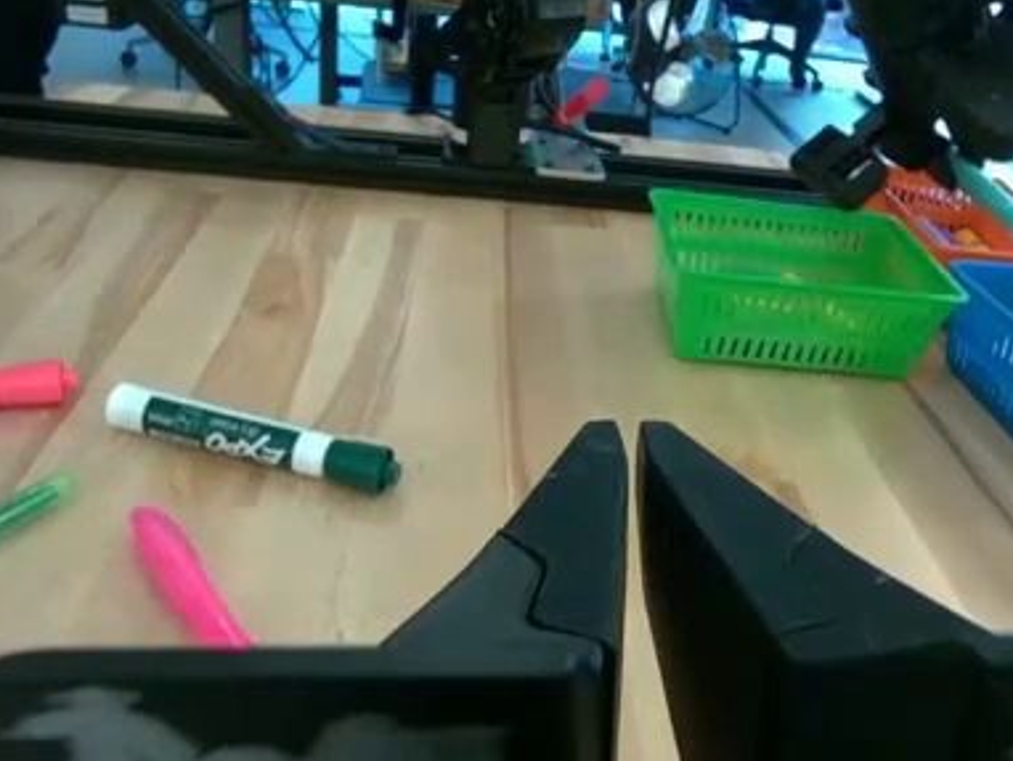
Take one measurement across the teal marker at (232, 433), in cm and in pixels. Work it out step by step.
Actual span ≈ 12.1 cm
Edges: (107, 402), (398, 474)
Apparent span = √((398 - 107)² + (474 - 402)²) = 300 px
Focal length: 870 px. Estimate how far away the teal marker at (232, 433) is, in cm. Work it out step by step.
Distance from the camera = focal length · actual span / apparent span = 870 · 12.1 / 300 = 35.1 cm
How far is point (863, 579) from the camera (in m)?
0.07
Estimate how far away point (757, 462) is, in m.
0.38
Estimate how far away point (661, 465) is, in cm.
9.2
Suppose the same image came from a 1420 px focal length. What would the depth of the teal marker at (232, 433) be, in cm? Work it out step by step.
Distance from the camera = focal length · actual span / apparent span = 1420 · 12.1 / 300 = 57.3 cm
